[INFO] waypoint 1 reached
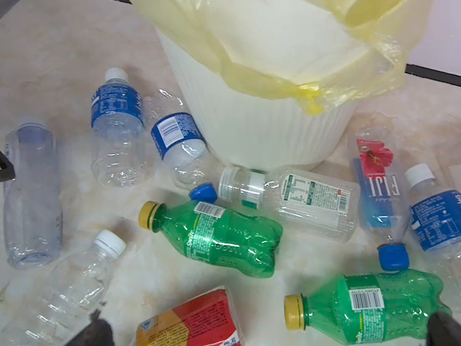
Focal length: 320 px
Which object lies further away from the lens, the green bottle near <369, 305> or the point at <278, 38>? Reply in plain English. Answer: The green bottle near <369, 305> is the farther one.
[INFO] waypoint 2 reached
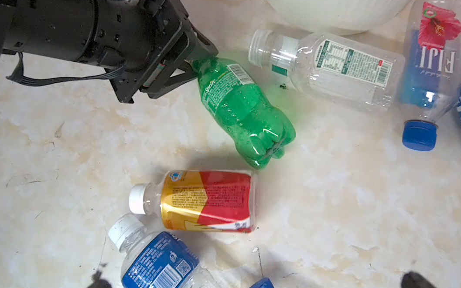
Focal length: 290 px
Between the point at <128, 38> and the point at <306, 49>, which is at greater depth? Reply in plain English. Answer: The point at <306, 49> is deeper.
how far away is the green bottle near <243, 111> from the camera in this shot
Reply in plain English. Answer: Depth: 298 mm.
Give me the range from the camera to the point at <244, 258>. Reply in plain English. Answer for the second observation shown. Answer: About 331 mm.
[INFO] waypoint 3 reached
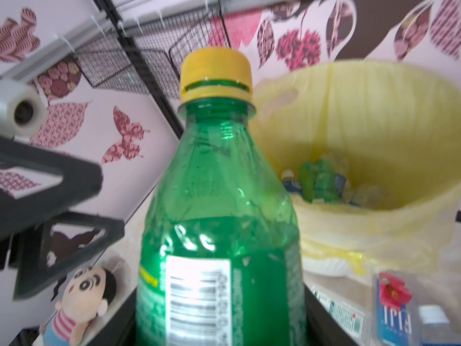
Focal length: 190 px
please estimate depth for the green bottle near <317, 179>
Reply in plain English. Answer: Estimated at 368 mm.
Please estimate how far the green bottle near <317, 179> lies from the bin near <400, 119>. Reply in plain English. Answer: About 146 mm apart.
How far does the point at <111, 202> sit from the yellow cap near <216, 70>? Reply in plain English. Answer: Around 717 mm, point to point.
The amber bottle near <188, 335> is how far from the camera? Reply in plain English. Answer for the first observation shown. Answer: Approximately 312 mm.
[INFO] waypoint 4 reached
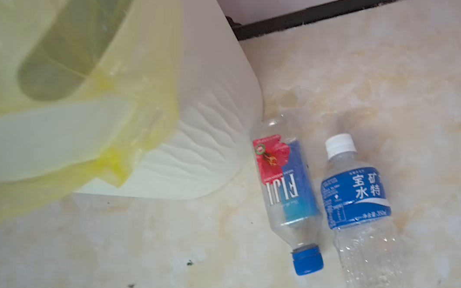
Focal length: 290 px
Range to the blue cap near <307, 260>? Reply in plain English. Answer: I'd estimate 287 mm.
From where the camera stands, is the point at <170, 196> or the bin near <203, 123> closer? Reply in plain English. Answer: It's the bin near <203, 123>.
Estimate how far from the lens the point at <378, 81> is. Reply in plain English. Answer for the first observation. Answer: The point at <378, 81> sits about 237 mm away.
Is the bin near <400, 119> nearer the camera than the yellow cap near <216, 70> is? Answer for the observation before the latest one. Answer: Nope.
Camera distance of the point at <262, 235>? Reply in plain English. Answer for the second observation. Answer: I'd estimate 331 mm.
